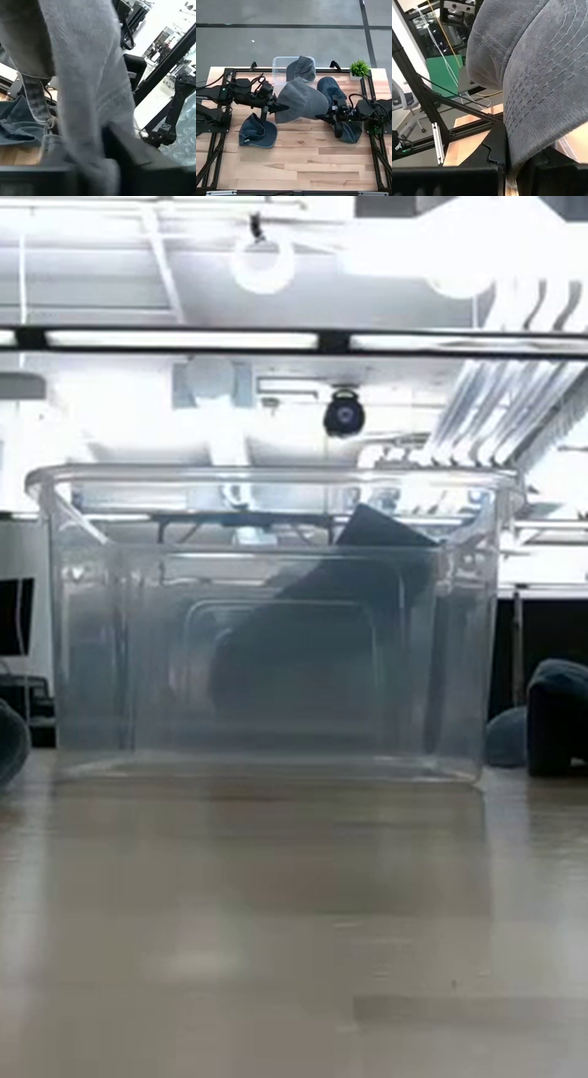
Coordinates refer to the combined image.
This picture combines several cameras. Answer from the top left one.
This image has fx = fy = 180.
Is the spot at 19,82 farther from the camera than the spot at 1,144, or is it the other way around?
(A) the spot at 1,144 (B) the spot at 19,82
(B) the spot at 19,82

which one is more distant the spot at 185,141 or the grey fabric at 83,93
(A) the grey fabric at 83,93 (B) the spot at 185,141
(B) the spot at 185,141

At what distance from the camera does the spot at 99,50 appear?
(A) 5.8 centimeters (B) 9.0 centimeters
(B) 9.0 centimeters

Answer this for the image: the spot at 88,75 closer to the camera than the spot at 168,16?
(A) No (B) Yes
(B) Yes

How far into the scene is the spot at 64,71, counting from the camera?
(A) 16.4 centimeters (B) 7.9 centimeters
(B) 7.9 centimeters

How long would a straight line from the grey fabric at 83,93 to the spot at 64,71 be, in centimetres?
1.3 centimeters

